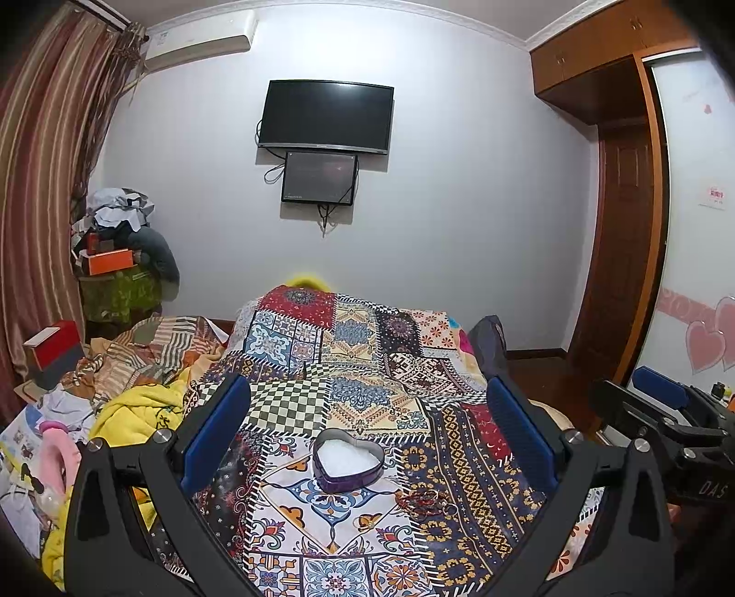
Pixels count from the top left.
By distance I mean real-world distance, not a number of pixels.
For the log: distance between the spot at [160, 385] and the spot at [319, 76]? Tell me briefly.
About 1.71 metres, straight-line.
Of the two, the spot at [514, 371] and the spot at [160, 385], which one is farther back? Tell me briefly.
The spot at [514, 371] is more distant.
The spot at [423, 275] is less than 0.8 metres from camera, true?
no
Is the spot at [319, 76] at less than 3 metres from the camera?
yes
Between the spot at [608, 283] and the spot at [423, 275], what's the distance? Tell me briefly.
Roughly 1.42 metres.
Does the spot at [282, 104] lie farther from the camera than the spot at [234, 223]?
no
How far off is the spot at [608, 283] from whoever took this picture? Tell me briefly.
Roughly 1.49 metres from the viewpoint.
Estimate how far the spot at [514, 371] lies from the spot at [282, 104] in the physical scene. Tell me briefly.
About 2.28 metres, straight-line.
